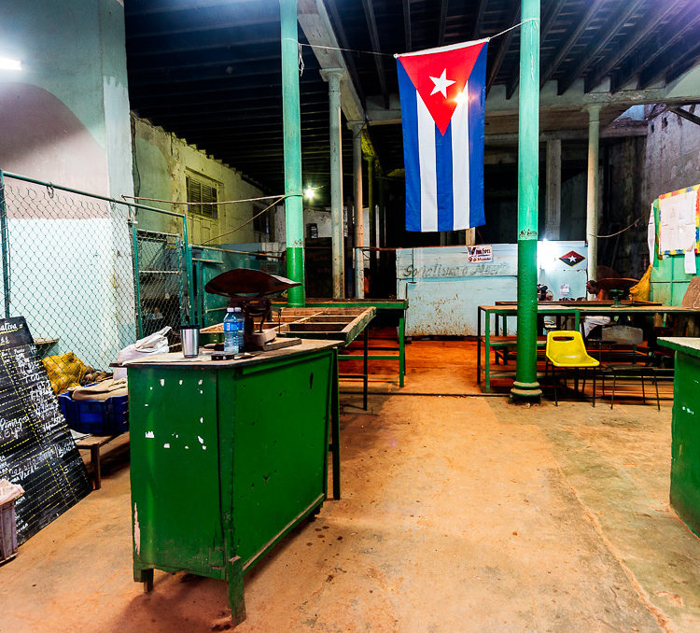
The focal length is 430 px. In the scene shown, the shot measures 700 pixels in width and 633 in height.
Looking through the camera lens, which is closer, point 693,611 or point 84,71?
point 693,611

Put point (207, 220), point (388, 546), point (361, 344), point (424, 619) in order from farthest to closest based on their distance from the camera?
1. point (207, 220)
2. point (361, 344)
3. point (388, 546)
4. point (424, 619)

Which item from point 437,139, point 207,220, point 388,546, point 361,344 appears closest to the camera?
point 388,546

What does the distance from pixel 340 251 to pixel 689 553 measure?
8.64m

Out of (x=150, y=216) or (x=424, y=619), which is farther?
(x=150, y=216)

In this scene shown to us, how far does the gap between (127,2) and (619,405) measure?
9.73 meters

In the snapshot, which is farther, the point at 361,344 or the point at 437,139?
the point at 361,344

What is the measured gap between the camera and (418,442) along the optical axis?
441 cm

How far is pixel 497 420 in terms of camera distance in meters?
5.03

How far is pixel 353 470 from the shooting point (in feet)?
12.4

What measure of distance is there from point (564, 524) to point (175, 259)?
724 centimetres

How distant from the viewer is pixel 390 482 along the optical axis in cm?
353

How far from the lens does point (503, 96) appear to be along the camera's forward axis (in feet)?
35.9

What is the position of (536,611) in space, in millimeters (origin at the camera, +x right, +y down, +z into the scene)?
(900, 1423, 2084)

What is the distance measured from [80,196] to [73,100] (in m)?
1.36

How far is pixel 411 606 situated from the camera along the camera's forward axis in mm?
2135

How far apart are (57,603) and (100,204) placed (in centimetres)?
538

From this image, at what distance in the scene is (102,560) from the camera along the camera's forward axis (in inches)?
101

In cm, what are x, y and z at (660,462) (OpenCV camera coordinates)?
(274, 129, 381)

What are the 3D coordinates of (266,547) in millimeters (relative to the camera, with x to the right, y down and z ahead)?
(-445, 1231, 2297)

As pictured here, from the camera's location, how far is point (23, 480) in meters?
2.92

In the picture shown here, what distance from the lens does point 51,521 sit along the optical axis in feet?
9.96

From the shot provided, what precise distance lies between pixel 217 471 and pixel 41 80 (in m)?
6.74
